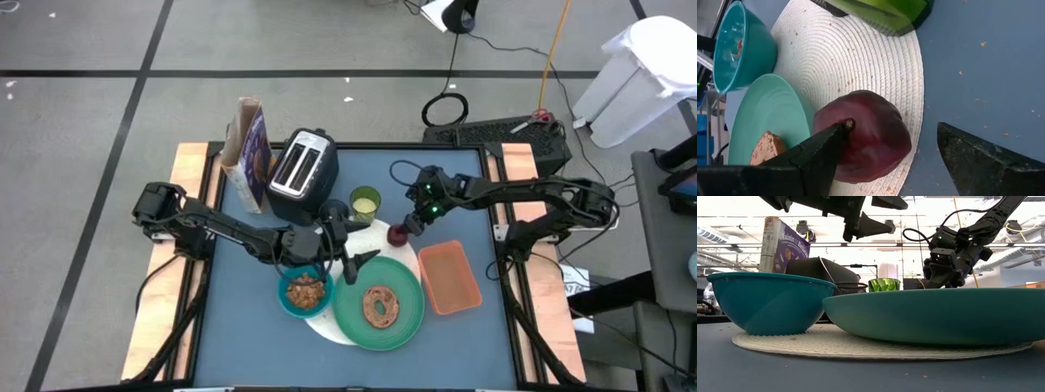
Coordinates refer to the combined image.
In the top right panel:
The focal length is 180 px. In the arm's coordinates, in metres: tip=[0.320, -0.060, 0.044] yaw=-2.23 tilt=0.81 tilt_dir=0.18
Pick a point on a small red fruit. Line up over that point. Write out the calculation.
Small red fruit: at (866, 135)
Going straight down, the gripper lands at: (889, 129)
Offset right in the picture ≈ -0.004 m
Offset up in the picture ≈ -0.003 m
Picture right, in the arm's axes = (cos(yaw), sin(yaw)) = (cos(-2.23), sin(-2.23)) = (-0.612, -0.790)
Picture up, in the arm's axes = (-sin(yaw), cos(yaw)) = (0.790, -0.612)
Move = offset right · picture right + offset up · picture up = -0.004 · (-0.612, -0.790) + (-0.003) · (0.790, -0.612) = (0.000, 0.005) m
Goal = tip + move = (0.320, -0.060) + (0.000, 0.005) = (0.320, -0.055) m
Length of the move = √(0.000² + 0.005²) = 0.005 m
Lined up before the move (within 0.02 m)? 0.005 < 0.02, so yes
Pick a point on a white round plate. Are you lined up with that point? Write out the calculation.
White round plate: at (854, 65)
Going straight down, the gripper lands at: (889, 129)
Offset right in the picture ≈ -0.075 m
Offset up in the picture ≈ 0.070 m
Picture right, in the arm's axes = (cos(yaw), sin(yaw)) = (cos(-2.23), sin(-2.23)) = (-0.612, -0.790)
Picture up, in the arm's axes = (-sin(yaw), cos(yaw)) = (0.790, -0.612)
Move = offset right · picture right + offset up · picture up = -0.075 · (-0.612, -0.790) + 0.070 · (0.790, -0.612) = (0.101, 0.016) m
Goal = tip + move = (0.320, -0.060) + (0.101, 0.016) = (0.421, -0.044) m
Length of the move = √(0.101² + 0.016²) = 0.102 m
Lined up (within 0.02 m)? 0.102 ≥ 0.02, so no
